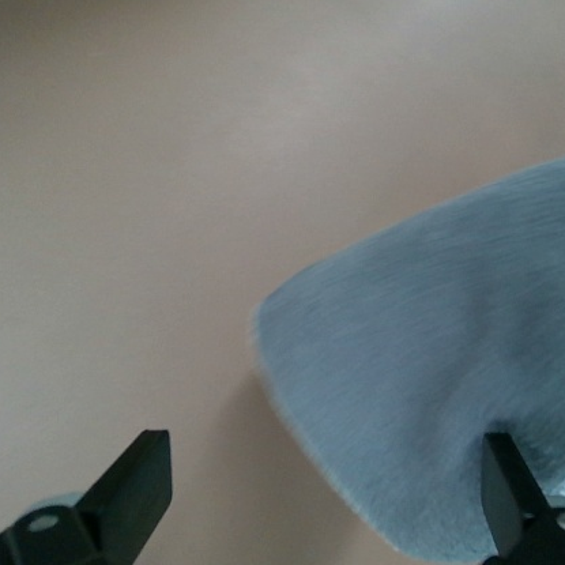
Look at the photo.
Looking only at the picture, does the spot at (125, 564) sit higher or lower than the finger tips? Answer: lower
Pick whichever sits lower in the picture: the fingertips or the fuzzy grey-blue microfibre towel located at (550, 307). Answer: the fingertips
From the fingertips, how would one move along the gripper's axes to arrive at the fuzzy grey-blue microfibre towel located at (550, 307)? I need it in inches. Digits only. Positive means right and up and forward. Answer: (+2.5, +1.8, -0.5)
